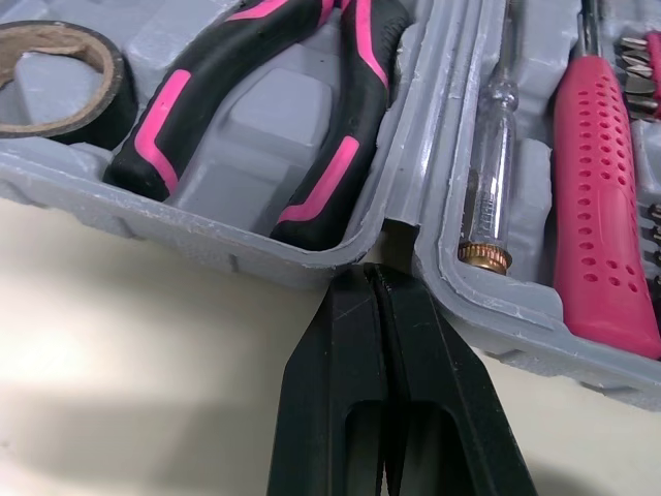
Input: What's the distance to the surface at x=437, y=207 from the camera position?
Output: 0.093 m
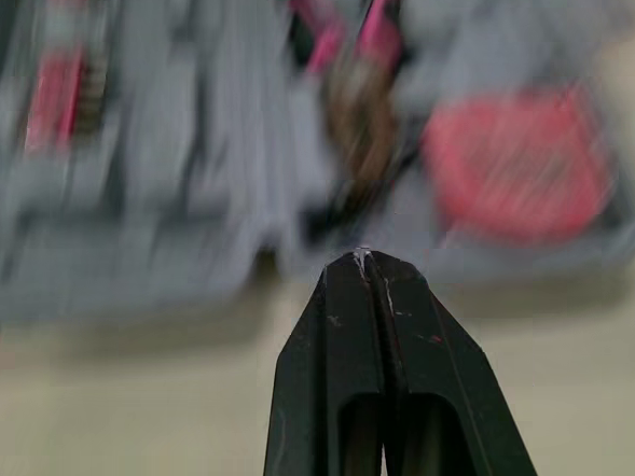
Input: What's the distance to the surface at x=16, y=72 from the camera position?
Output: 0.184 m
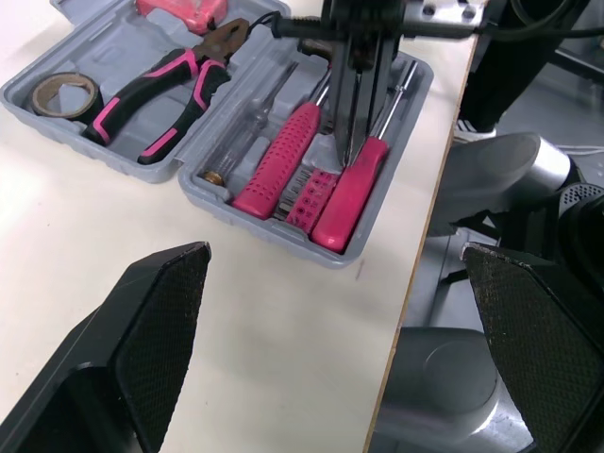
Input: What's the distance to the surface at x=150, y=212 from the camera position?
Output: 0.224 m
